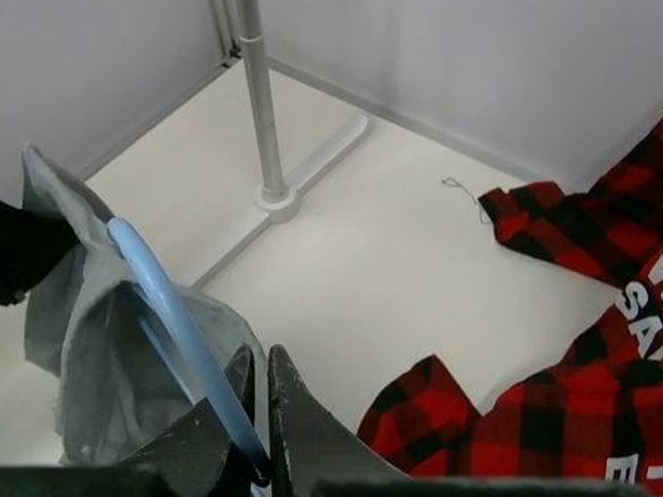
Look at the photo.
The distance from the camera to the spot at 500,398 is 54.5 centimeters.
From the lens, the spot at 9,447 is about 58.4 centimeters away.
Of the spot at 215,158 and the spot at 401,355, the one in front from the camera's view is the spot at 401,355.
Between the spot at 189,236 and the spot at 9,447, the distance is 32.4 centimeters.
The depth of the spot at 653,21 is 58.8 centimeters.
